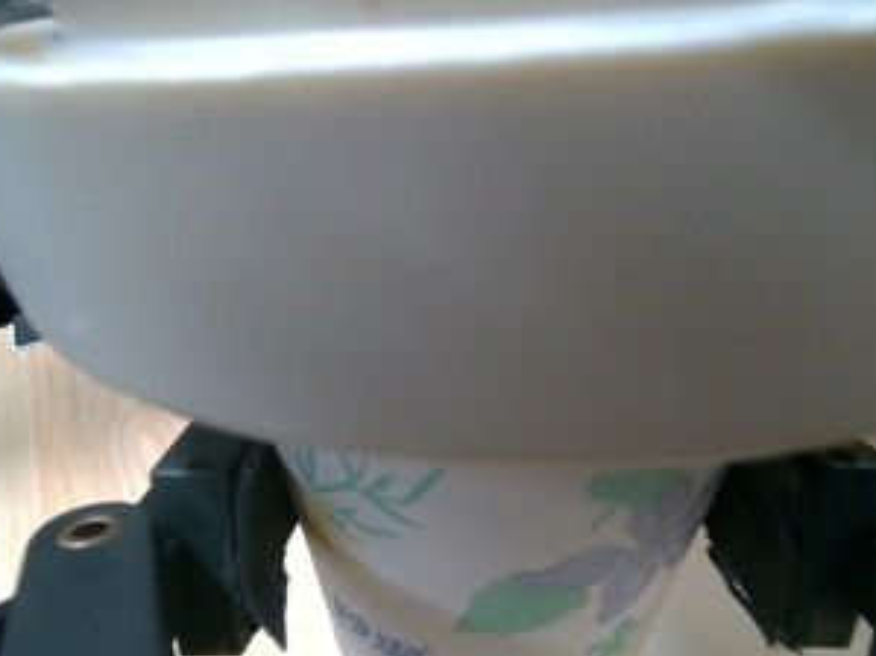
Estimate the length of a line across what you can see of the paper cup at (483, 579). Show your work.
Real size ≈ 4.4 cm
Opposite edges: (318, 572), (666, 588)
Apparent size = √((666 - 318)² + (588 - 572)²) = 348 px
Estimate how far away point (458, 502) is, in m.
0.061
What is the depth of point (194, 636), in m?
0.073
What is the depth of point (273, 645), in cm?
20.6
